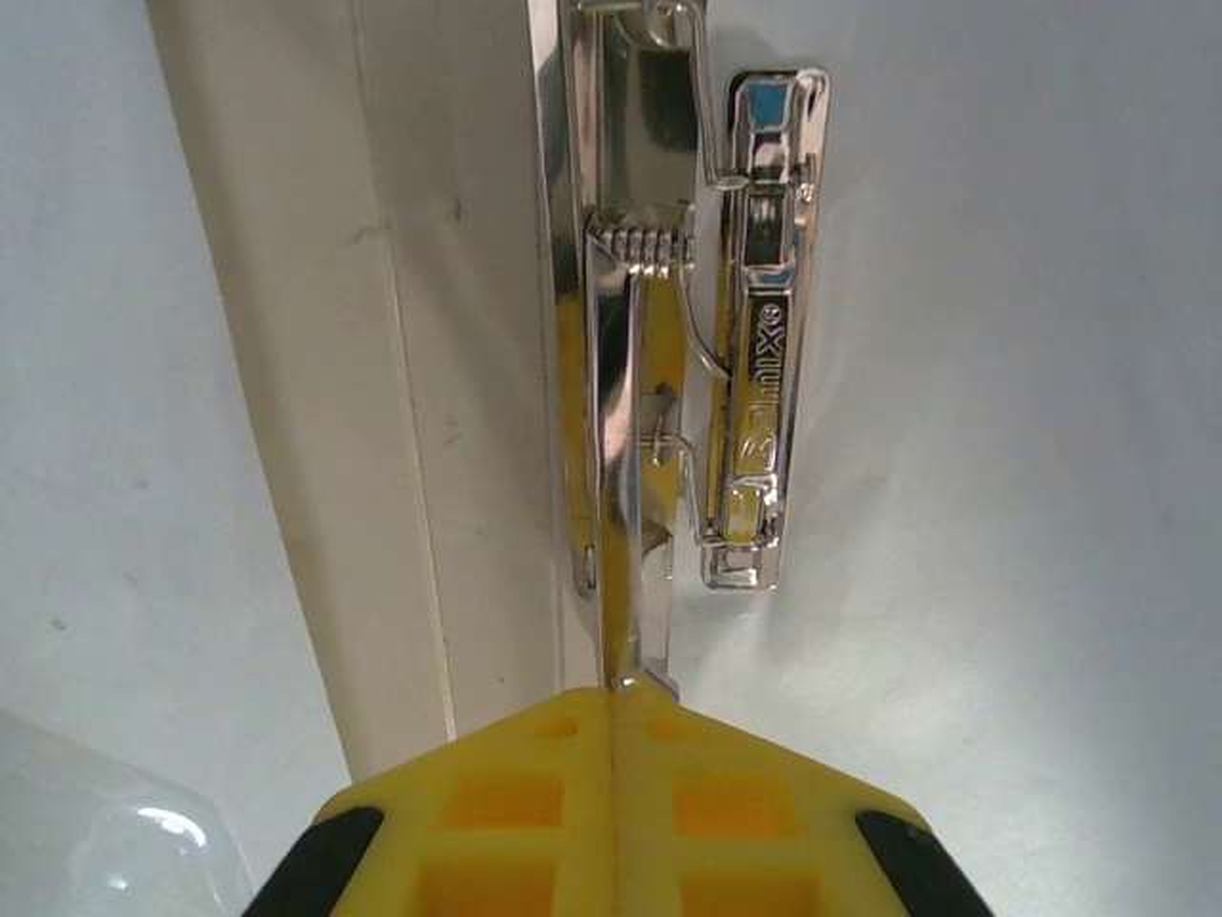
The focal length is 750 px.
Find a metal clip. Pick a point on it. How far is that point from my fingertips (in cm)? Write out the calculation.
Where the fingertips would meet: pixel (618, 726), depth: about 9.4 cm
Metal clip: pixel (634, 123), depth: about 8.5 cm
Ahead = object depth - fingertip depth = 8.5 - 9.4 = -0.9 cm
Right of the fingertips: about 0.2 cm
Down from the fingertips: about -7.2 cm
Total distance = sqrt(ahead^2 + right^2 + down^2) = sqrt((-0.9)^2 + 0.2^2 + (-7.2)^2) = 7.3 cm
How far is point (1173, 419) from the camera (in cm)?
10.2
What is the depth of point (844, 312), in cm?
9.7
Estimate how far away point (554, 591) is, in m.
0.120
